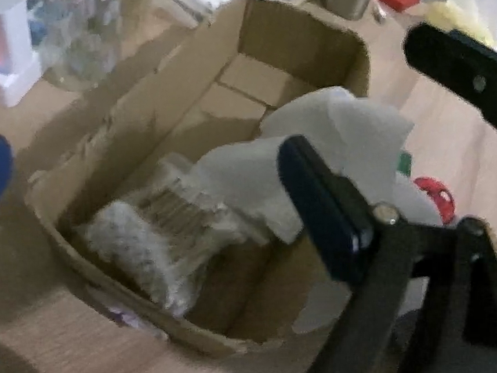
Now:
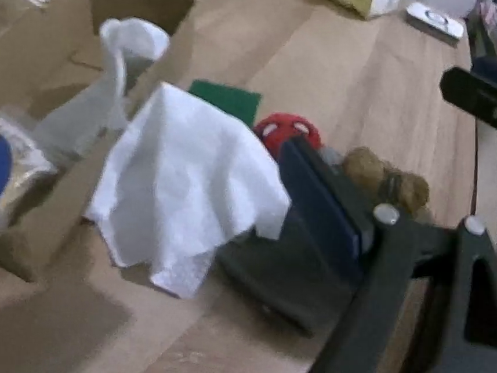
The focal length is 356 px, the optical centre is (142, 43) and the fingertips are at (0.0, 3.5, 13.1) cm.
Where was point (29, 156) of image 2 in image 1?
[222, 221]
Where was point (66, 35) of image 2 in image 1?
[221, 52]
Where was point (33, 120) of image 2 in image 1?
[188, 162]
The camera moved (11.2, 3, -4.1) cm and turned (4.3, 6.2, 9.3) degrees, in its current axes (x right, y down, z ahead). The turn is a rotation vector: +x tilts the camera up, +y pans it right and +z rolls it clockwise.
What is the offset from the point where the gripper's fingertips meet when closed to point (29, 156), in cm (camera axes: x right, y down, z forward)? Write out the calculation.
Same point in image 1: (222, 221)
Lens distortion: too large to triangulate
Depth ~ 20.8 cm
Right of the camera ~ -7.1 cm
Down from the camera ~ 7.2 cm
From the fingertips = (right, down, depth) - fingertips = (-7.1, 7.2, 20.8) - (0.0, 3.5, 13.1) = (-7.1, 3.7, 7.7) cm
Between the fingers? no
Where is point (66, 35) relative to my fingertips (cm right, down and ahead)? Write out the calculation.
Same point in image 1: (221, 52)
Lens distortion: small
Corrected for the turn = (221, 52) rotated by (-4.3, -6.2, -9.3) degrees = (184, 69)
Disparity in x = 184 - 66 = 118 px
Pixels from centre = 184 - 142 = 42 px
Depth = (focal length * move right - pixels from centre * move ahead) / disparity = (356 * 11.2 - 42 * (-4.1)) / 118 = (3987.2 - (-172.2)) / 118 = 4159.4 / 118 = 35.2 cm
Right of the camera = (x - centre x) * depth / focal length = (66 - 142) * 35.2 / 356 = -7.5 cm
Down from the camera = (y - centre y) * depth / focal length = (35 - 43) * 35.2 / 356 = -0.8 cm
From the fingertips = (right, down, depth) - fingertips = (-7.5, -0.8, 35.2) - (0.0, 3.5, 13.1) = (-7.5, -4.3, 22.1) cm
Between the fingers? no
